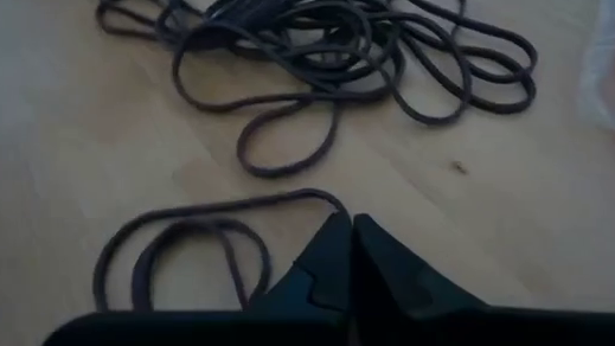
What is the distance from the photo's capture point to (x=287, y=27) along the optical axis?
151 mm

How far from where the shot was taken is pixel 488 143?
0.394 feet

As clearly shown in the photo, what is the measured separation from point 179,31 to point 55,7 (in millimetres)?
63

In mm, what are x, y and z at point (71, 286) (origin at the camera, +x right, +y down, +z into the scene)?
(-63, 30, 102)

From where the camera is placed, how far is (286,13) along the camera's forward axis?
149mm

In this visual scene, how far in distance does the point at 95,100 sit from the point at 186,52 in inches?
1.46

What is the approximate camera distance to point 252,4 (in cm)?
15.1

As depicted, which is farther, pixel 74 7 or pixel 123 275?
pixel 74 7

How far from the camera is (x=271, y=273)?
0.102m

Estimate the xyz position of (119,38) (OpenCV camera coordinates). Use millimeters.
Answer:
(-76, -54, 153)

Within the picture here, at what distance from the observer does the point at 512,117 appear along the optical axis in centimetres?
12.5

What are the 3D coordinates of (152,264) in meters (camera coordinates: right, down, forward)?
(-0.042, 0.025, 0.105)

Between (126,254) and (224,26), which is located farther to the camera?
(224,26)

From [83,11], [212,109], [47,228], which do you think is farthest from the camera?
[83,11]

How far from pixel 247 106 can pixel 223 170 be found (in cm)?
2.6

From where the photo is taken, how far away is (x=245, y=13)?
14.8 centimetres

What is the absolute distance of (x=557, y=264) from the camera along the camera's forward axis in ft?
0.325

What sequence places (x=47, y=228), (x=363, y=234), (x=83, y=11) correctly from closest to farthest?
(x=363, y=234), (x=47, y=228), (x=83, y=11)

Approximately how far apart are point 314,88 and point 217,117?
0.115ft

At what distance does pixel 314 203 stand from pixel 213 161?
35 mm

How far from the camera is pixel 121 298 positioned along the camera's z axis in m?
0.100

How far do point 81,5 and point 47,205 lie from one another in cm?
9.8

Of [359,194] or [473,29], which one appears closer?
[359,194]
